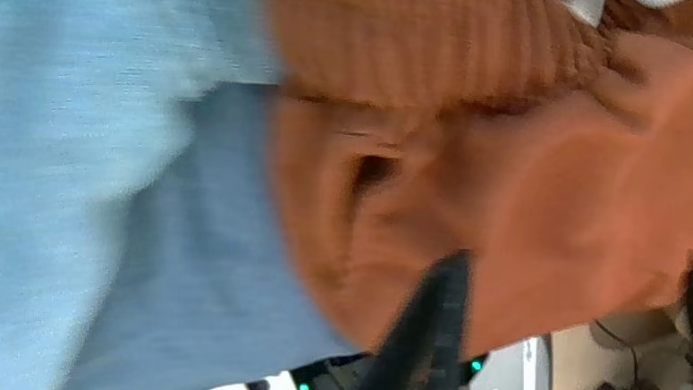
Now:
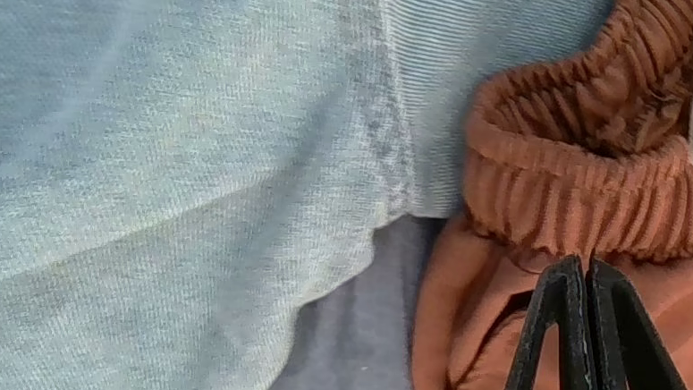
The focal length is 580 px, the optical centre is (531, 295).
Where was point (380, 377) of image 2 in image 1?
[261, 277]
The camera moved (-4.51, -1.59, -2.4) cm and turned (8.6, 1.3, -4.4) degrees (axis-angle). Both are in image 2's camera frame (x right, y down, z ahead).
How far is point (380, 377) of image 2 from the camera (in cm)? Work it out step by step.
Match in image 1: (261, 277)
Lens distortion: small
Corrected for the turn = (261, 277) rotated by (-8.6, -1.3, 4.4) degrees = (243, 343)
Parallax in x = 243 − 380 = -137 px
Pixels from centre = 243 − 531 = -288 px
Depth = (focal length × move right − pixels from centre × move ahead) / parallax = (580 × (-4.51) − (-288) × (-2.4)) / (-137) = (-2615.8 − 691.2) / (-137) = -3307 / (-137) = 24.1 cm
